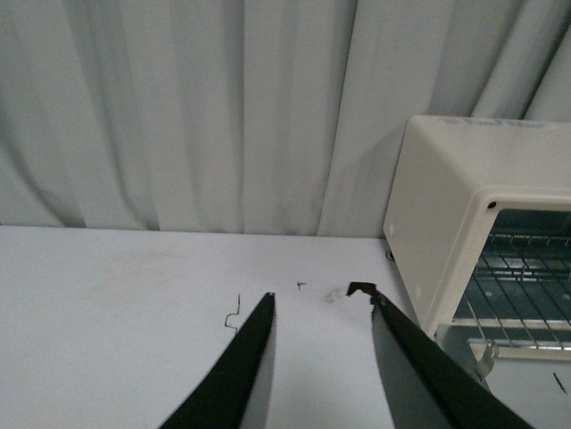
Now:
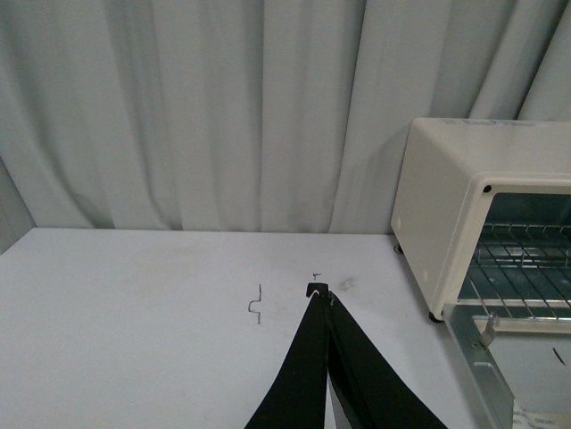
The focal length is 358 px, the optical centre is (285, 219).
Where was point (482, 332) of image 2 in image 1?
[478, 359]
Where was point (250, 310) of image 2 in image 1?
[226, 325]
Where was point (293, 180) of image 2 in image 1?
[277, 180]
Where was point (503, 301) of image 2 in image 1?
[500, 321]
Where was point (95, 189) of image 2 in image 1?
[63, 186]
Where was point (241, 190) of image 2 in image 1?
[221, 190]
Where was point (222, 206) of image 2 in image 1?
[201, 206]
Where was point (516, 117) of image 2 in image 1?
[523, 116]
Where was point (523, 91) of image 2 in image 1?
[531, 88]
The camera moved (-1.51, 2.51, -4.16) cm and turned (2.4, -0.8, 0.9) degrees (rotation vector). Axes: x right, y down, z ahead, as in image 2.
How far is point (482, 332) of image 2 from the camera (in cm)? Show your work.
Same point in image 1: (478, 359)
Lens distortion: small
Without the rotation = (478, 359) rotated by (-2.4, 0.8, -0.9) degrees = (490, 375)
Parallax in y = 375 - 332 = 43 px
Pixels from centre = 375 - 219 = 156 px
Depth = (focal length · move down - pixels from centre · move ahead) / parallax = (358 · 2.51 - 156 · (-4.16)) / 43 = (898.58 - (-648.96)) / 43 = 1547.54 / 43 = 36.0 cm
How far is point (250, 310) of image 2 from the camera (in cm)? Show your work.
Same point in image 1: (226, 325)
Lens distortion: small
Without the rotation = (226, 325) rotated by (-2.4, 0.8, -0.9) degrees = (232, 342)
Parallax in y = 342 - 310 = 32 px
Pixels from centre = 342 - 219 = 123 px
Depth = (focal length · move down - pixels from centre · move ahead) / parallax = (358 · 2.51 - 123 · (-4.16)) / 32 = (898.58 - (-511.68)) / 32 = 1410.26 / 32 = 44.1 cm
